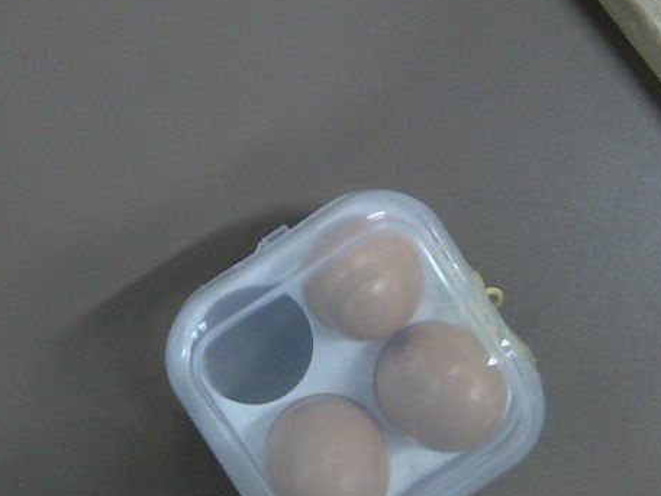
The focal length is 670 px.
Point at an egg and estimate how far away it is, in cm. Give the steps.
Location: (325, 445)
Opposite edges: (265, 464), (387, 464)
Span in the image = 387 − 265 = 122 px
True span ≈ 4.0 cm
Depth = focal length × true span ÷ span in the image = 670 × 4.0 ÷ 122 = 22.0 cm
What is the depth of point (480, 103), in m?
0.275
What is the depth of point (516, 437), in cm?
23.0
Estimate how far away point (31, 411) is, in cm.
26.7
